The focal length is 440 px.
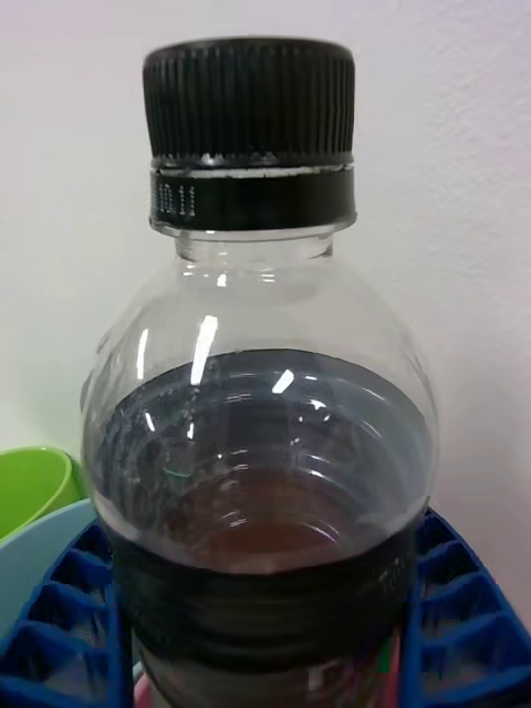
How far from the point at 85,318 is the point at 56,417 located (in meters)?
0.12

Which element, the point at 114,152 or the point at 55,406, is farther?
the point at 55,406

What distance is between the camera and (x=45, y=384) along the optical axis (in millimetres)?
415

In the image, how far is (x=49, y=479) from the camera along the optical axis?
43.1 centimetres

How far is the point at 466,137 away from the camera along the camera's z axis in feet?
0.78

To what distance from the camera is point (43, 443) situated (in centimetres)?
44.6

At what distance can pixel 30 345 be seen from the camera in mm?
402

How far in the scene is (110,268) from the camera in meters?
0.34

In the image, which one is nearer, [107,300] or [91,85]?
[91,85]

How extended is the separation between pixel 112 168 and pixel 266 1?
0.475ft

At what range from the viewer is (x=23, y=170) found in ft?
1.09

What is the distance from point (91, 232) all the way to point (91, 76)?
10.5 cm

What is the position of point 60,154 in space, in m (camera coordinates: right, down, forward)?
(-0.149, -0.151, 0.319)

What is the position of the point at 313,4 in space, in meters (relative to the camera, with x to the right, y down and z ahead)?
(0.029, -0.195, 0.237)

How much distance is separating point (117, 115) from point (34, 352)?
224mm

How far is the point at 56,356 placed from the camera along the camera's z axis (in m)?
0.40

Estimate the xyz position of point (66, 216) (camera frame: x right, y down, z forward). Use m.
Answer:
(-0.152, -0.110, 0.338)

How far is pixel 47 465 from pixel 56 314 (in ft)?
0.51

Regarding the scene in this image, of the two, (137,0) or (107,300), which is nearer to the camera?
(137,0)

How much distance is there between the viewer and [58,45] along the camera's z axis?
28.8cm

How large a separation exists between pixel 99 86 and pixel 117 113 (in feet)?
0.07
